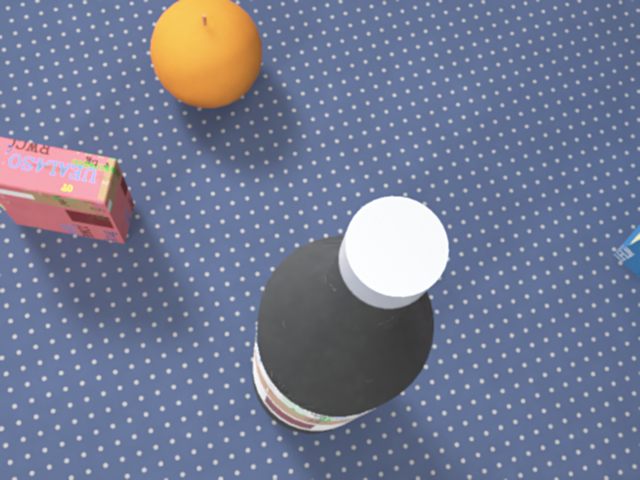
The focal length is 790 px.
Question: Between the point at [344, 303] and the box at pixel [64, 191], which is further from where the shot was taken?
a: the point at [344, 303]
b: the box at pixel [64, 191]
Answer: b

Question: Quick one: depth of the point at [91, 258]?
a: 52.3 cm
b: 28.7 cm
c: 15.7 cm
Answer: a

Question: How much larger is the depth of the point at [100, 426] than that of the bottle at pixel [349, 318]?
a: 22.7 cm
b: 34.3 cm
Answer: a

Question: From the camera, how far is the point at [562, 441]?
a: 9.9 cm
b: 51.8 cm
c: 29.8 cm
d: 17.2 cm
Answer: b

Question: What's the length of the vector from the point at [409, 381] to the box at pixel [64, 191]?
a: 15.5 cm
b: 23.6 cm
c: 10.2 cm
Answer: b

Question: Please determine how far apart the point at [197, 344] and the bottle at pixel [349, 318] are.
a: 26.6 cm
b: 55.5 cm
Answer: a

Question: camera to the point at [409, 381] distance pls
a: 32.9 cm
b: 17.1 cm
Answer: a

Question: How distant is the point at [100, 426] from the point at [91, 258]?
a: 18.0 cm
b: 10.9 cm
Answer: b

